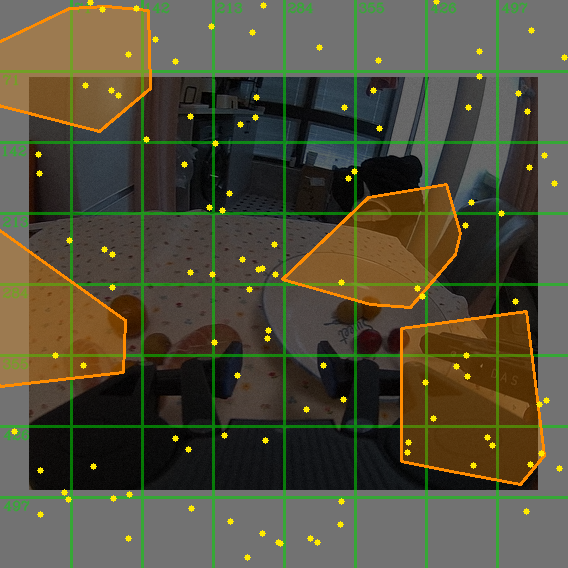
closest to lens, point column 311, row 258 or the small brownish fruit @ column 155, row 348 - the small brownish fruit @ column 155, row 348
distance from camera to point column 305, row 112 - 2.255 m
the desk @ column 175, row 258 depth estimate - 0.332 m
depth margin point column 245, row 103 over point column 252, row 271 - 1.743 m
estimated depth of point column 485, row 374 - 0.125 m
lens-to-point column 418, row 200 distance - 1.039 m
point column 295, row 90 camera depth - 2.158 m
